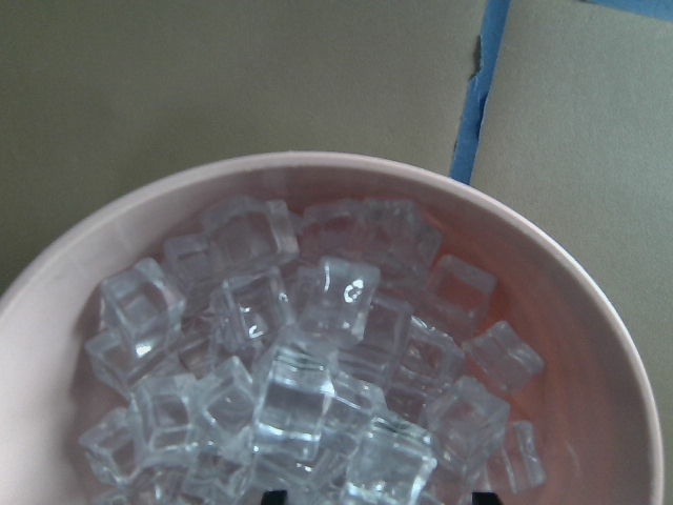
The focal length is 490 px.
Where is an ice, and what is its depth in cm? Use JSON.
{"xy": [508, 360], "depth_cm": 18.2}
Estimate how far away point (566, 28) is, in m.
0.215
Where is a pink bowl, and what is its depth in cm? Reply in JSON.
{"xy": [590, 405], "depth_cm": 15.9}
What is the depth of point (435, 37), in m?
0.213
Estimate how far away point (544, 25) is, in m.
0.214
